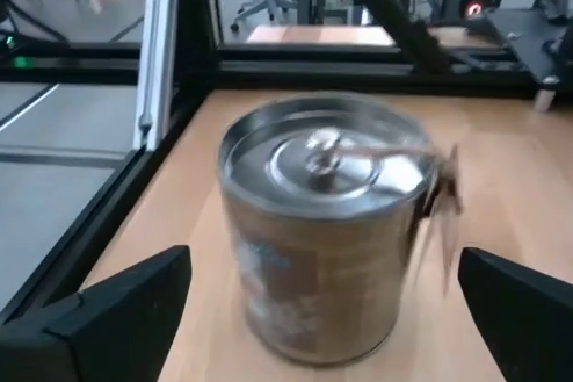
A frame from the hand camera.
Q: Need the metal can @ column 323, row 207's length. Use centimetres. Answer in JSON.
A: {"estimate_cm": 11.3}
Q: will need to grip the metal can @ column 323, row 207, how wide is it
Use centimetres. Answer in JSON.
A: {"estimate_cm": 6.2}
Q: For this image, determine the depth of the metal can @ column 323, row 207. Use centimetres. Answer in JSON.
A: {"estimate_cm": 11.1}
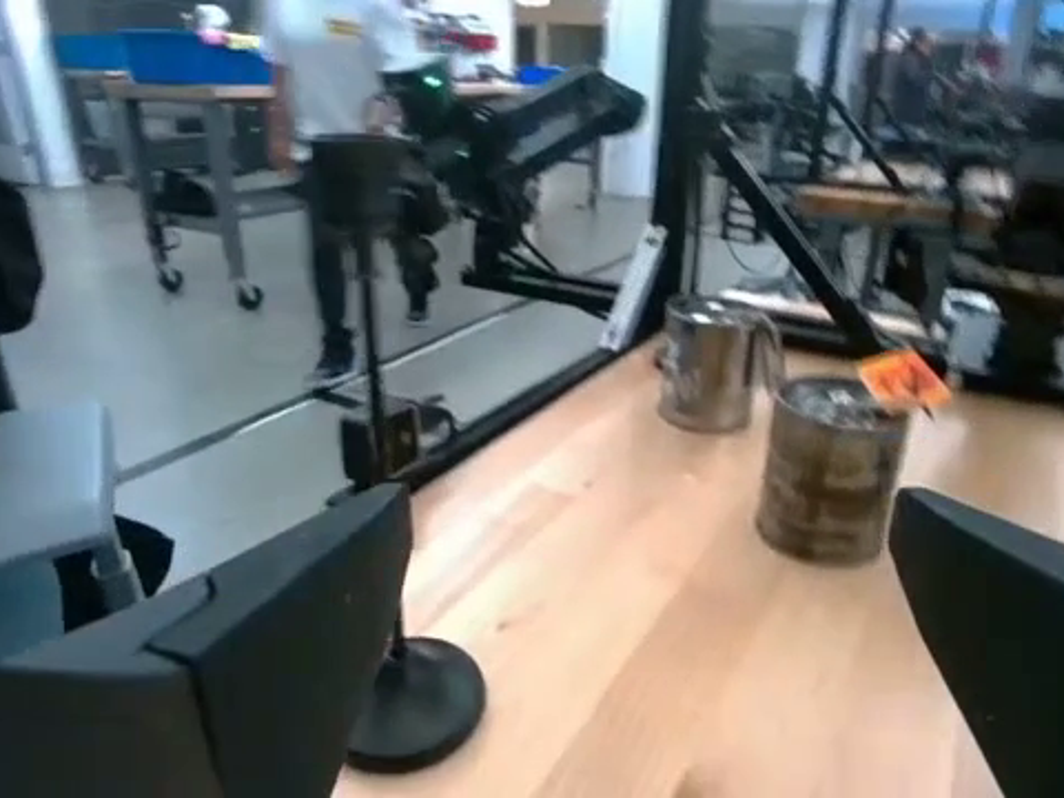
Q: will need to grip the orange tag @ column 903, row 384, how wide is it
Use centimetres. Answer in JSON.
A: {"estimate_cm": 4.2}
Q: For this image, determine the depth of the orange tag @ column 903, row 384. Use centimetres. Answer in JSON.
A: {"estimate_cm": 41.3}
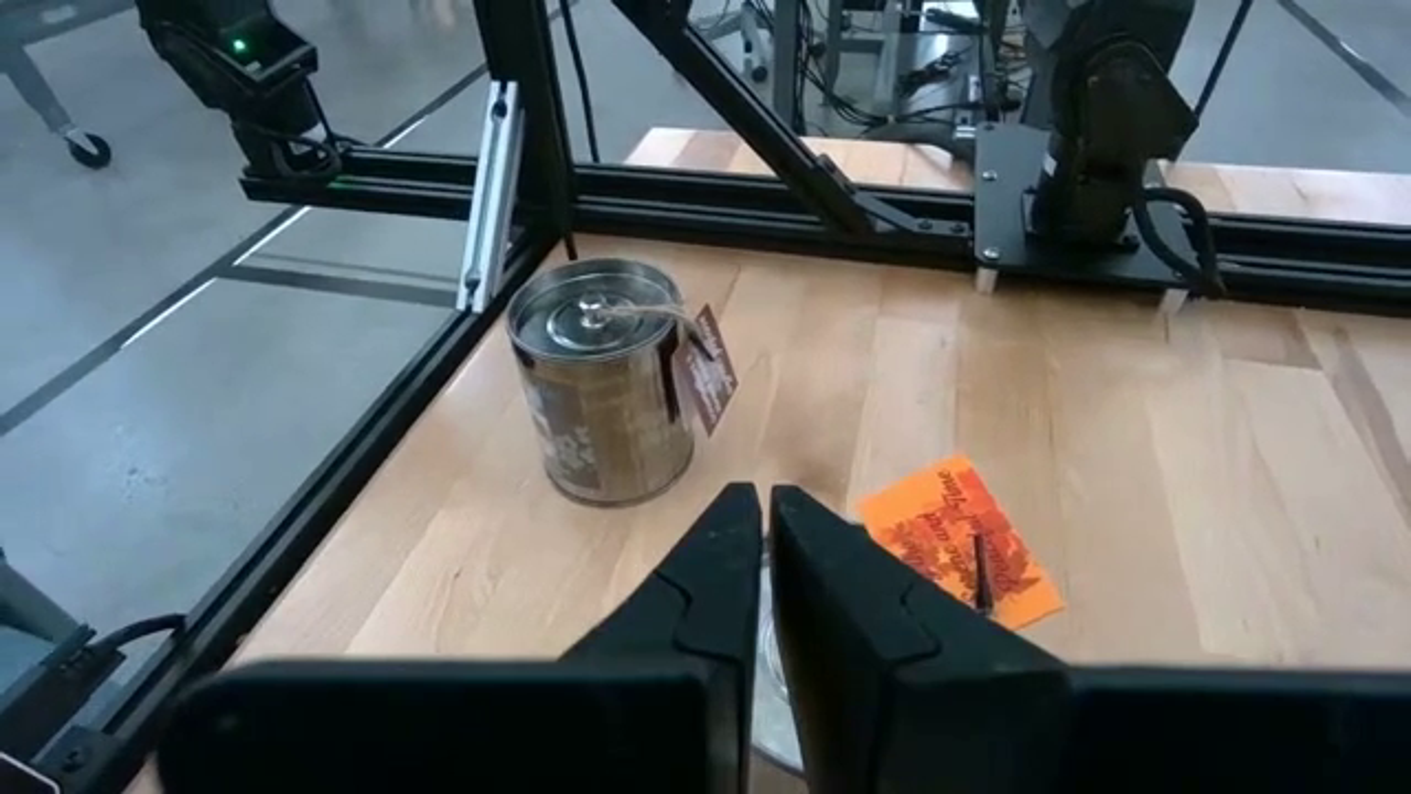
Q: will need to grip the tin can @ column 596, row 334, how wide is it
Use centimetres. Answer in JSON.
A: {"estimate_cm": 6.2}
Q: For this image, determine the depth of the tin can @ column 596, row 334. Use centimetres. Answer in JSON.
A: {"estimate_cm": 29.5}
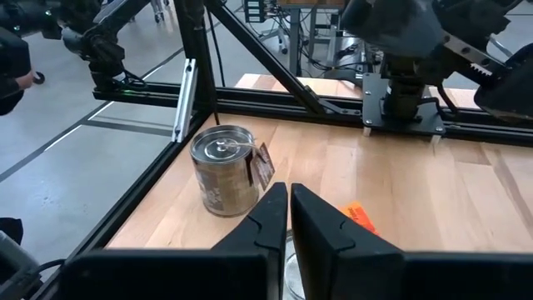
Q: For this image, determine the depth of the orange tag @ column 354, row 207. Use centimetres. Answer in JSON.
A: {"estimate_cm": 21.3}
